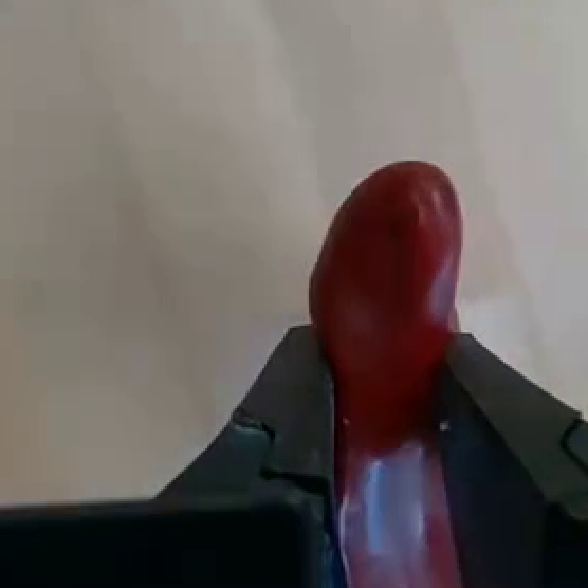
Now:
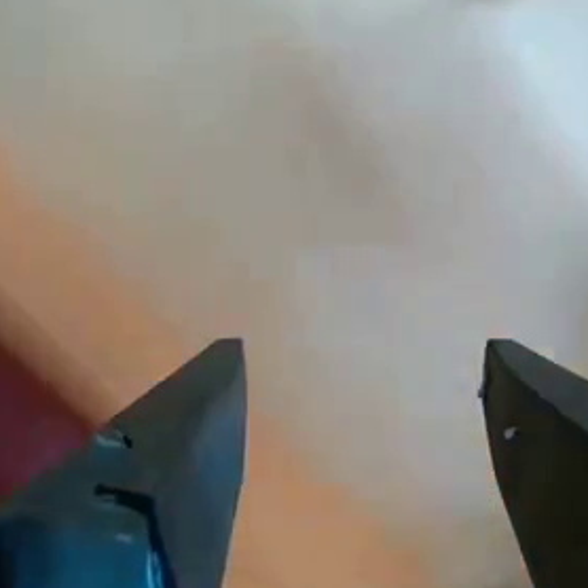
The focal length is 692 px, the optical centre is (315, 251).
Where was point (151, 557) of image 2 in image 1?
on the gripper
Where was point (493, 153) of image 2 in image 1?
hidden
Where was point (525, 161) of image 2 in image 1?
hidden
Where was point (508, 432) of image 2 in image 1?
on the gripper
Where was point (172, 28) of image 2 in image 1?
[7, 232]
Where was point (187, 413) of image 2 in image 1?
on the gripper
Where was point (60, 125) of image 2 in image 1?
out of view
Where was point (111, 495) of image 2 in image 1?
on the gripper
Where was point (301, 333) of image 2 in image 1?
hidden
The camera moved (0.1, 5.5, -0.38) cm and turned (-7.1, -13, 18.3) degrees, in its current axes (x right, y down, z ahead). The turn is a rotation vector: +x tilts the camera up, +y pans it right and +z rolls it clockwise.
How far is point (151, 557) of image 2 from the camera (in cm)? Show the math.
In image 1: it moves with the camera, so can't triangulate
Estimated depth ≈ 5.9 cm
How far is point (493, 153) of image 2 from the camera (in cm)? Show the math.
In image 1: hidden, so can't triangulate
Estimated depth ≈ 20.2 cm
